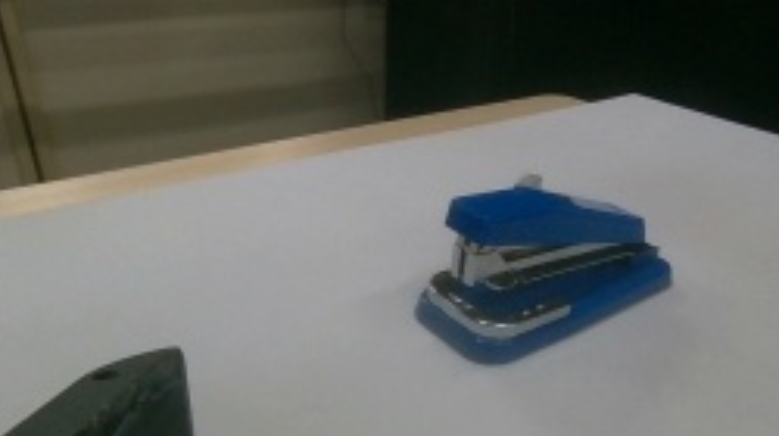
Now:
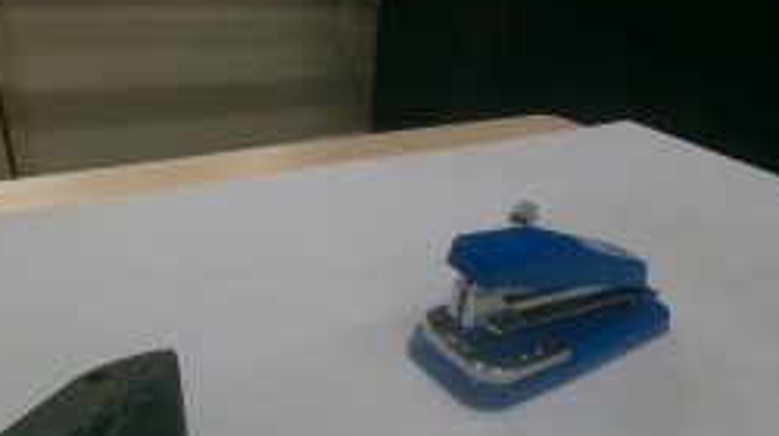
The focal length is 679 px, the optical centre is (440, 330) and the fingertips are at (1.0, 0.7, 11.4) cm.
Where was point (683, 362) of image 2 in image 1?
[688, 315]
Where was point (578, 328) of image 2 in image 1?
[579, 284]
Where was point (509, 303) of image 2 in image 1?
[509, 262]
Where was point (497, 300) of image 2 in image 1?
[496, 258]
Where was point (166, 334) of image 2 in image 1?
[184, 316]
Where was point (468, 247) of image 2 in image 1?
[464, 208]
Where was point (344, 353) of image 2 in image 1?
[354, 320]
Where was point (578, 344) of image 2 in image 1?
[580, 299]
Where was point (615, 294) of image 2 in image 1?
[616, 250]
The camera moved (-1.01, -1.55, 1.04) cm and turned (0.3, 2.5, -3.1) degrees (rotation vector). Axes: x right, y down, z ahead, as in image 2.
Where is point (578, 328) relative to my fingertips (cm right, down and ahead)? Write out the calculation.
Match in image 1: (579, 284)
Lens distortion: small
With the camera's turn undone = (579, 284) rotated by (-0.3, -2.5, 3.1) degrees = (551, 295)
Disparity in y = 295 - 328 = -33 px
Pixels from centre = 295 - 330 = -35 px
Depth = (focal length * move down - pixels from centre * move ahead) / disparity = (679 * (-1.55) - (-35) * 1.04) / (-33) = (-1052.45 - (-36.4)) / (-33) = -1016.05 / (-33) = 30.8 cm
Right of the camera = (x - centre x) * depth / focal length = (578 - 440) * 30.8 / 679 = 6.3 cm
Down from the camera = (y - centre y) * depth / focal length = (328 - 330) * 30.8 / 679 = -0.1 cm
From the fingertips = (right, down, depth) - fingertips = (6.3, -0.1, 30.8) - (1.0, 0.7, 11.4) = (5.3, -0.8, 19.4) cm
Between the fingers? no
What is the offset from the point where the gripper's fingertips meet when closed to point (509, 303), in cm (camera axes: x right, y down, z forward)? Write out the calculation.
Match in image 1: (509, 262)
Lens distortion: small
With the camera's turn undone = (509, 262) rotated by (-0.3, -2.5, 3.1) degrees = (483, 269)
Disparity in y = 269 - 303 = -34 px
Pixels from centre = 269 - 330 = -61 px
Depth = (focal length * move down - pixels from centre * move ahead) / disparity = (679 * (-1.55) - (-61) * 1.04) / (-34) = (-1052.45 - (-63.44)) / (-34) = -989.01 / (-34) = 29.1 cm
Right of the camera = (x - centre x) * depth / focal length = (509 - 440) * 29.1 / 679 = 3.0 cm
Down from the camera = (y - centre y) * depth / focal length = (303 - 330) * 29.1 / 679 = -1.2 cm
From the fingertips = (right, down, depth) - fingertips = (3.0, -1.2, 29.1) - (1.0, 0.7, 11.4) = (2.0, -1.9, 17.7) cm
Between the fingers? no
